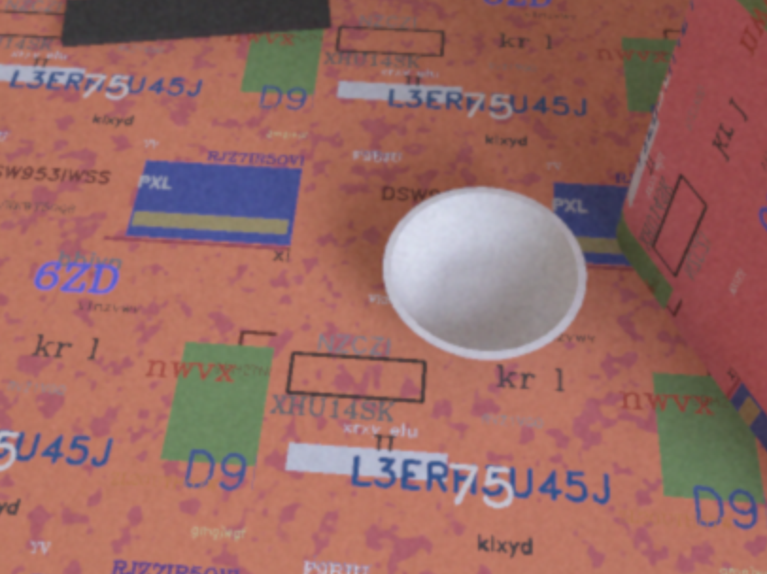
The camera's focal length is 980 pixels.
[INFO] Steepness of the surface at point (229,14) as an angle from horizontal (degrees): 0
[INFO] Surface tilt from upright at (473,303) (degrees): 90
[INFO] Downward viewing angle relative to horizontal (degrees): 59
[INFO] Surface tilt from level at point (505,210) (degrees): 61
